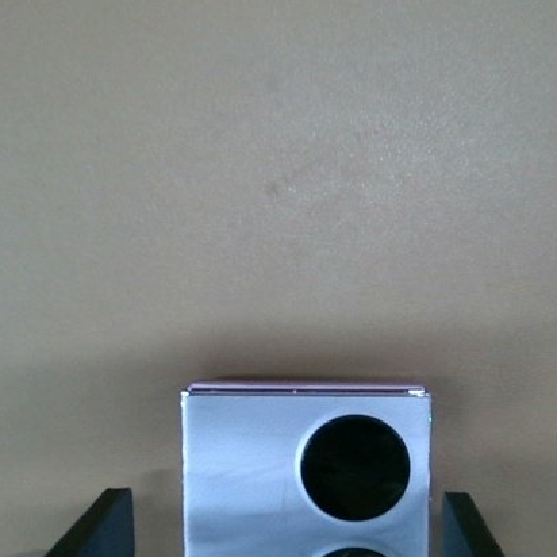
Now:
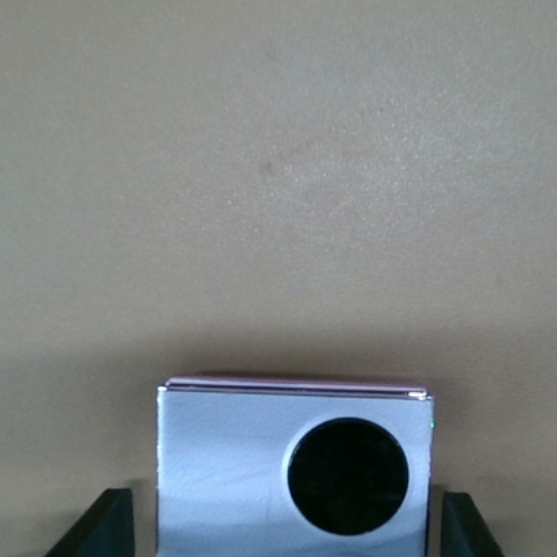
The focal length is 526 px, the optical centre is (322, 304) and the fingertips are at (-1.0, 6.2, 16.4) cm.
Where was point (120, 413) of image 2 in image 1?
[145, 415]
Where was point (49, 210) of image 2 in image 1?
[76, 234]
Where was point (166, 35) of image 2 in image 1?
[178, 72]
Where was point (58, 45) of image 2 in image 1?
[80, 84]
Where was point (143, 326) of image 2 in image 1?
[165, 337]
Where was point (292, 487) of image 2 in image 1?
[305, 479]
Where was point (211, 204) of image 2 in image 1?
[223, 224]
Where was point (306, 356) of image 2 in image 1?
[314, 359]
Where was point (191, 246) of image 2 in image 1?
[206, 263]
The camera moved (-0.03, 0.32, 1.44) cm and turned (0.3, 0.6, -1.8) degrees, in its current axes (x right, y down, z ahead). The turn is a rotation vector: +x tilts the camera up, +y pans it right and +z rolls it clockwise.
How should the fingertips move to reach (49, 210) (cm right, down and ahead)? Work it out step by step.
Same point in image 1: (76, 234)
Lens distortion: small
Without the rotation = (76, 234) rotated by (-0.3, -0.6, 1.8) degrees = (72, 229)
Parallax in x = 72 - 49 = 23 px
Pixels from centre = 72 - 322 = -250 px
Depth = (focal length * move right - pixels from centre * move ahead) / parallax = (526 * (-0.03) - (-250) * 1.44) / 23 = (-15.78 - (-360)) / 23 = 344.22 / 23 = 15.0 cm
Right of the camera = (x - centre x) * depth / focal length = (49 - 322) * 15.0 / 526 = -7.8 cm
Down from the camera = (y - centre y) * depth / focal length = (210 - 304) * 15.0 / 526 = -2.7 cm
From the fingertips = (right, down, depth) - fingertips = (-7.8, -2.7, 15.0) - (-1.0, 6.2, 16.4) = (-6.8, -8.9, -1.4) cm
Between the fingers? no
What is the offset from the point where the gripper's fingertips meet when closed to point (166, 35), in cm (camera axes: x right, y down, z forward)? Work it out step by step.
Same point in image 1: (178, 72)
Lens distortion: small
Without the rotation = (178, 72) rotated by (-0.3, -0.6, 1.8) degrees = (180, 70)
Parallax in y = 70 - 35 = 35 px
Pixels from centre = 70 - 304 = -234 px
Depth = (focal length * move down - pixels from centre * move ahead) / parallax = (526 * 0.32 - (-234) * 1.44) / 35 = (168.32 - (-336.96)) / 35 = 505.28 / 35 = 14.4 cm
Right of the camera = (x - centre x) * depth / focal length = (166 - 322) * 14.4 / 526 = -4.3 cm
Down from the camera = (y - centre y) * depth / focal length = (35 - 304) * 14.4 / 526 = -7.4 cm
From the fingertips = (right, down, depth) - fingertips = (-4.3, -7.4, 14.4) - (-1.0, 6.2, 16.4) = (-3.3, -13.6, -2.0) cm
Between the fingers? no
